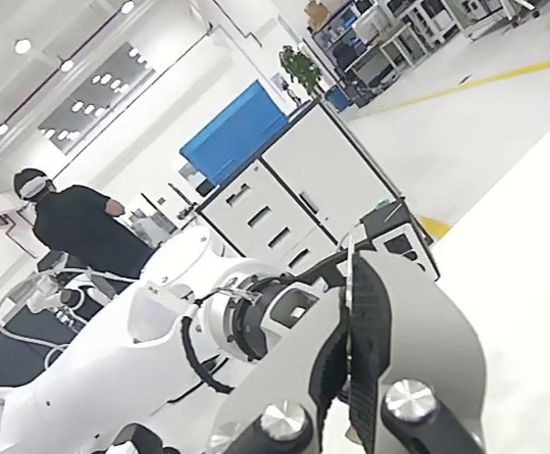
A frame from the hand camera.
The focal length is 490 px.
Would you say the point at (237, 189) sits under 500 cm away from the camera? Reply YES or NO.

YES.

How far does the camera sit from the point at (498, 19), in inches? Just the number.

195.4

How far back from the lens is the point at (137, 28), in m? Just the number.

6.295

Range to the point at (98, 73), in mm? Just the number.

6305

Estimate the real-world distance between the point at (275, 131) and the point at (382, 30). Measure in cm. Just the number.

420.0

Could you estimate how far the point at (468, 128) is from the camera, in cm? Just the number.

330.4

